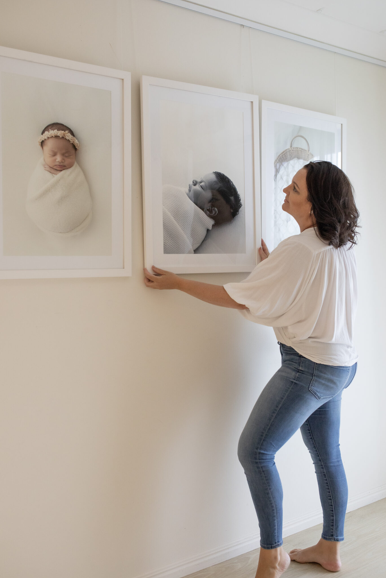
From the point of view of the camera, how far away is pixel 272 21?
1.84 metres

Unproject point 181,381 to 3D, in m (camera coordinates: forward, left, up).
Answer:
(1.71, 0.05, -0.38)

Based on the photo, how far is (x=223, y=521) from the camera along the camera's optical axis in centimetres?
181

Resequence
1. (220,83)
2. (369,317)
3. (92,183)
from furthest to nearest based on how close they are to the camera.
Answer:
(369,317)
(220,83)
(92,183)

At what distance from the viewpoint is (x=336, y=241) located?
148cm

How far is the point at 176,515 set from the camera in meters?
1.69

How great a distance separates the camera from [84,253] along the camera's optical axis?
1480 millimetres

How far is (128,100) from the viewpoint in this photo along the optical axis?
1524 millimetres

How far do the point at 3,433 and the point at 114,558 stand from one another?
2.11ft

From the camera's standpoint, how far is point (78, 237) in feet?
4.82

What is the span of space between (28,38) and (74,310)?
0.91m

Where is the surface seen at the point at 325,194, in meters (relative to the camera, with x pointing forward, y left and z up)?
(1.53, -0.48, 0.34)

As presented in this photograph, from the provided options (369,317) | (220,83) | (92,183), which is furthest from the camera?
(369,317)

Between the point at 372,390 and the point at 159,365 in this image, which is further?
the point at 372,390

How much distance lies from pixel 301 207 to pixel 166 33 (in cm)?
85

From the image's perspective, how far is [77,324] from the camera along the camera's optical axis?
150 centimetres

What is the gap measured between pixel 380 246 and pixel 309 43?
108cm

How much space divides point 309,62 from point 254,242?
0.94 metres

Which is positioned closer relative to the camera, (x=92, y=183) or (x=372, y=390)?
(x=92, y=183)

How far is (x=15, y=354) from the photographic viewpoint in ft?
4.61

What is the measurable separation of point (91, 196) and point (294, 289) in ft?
2.55

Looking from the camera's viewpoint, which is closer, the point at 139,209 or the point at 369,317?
the point at 139,209

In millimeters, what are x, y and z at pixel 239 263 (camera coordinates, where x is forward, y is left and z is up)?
(1801, -199, 110)
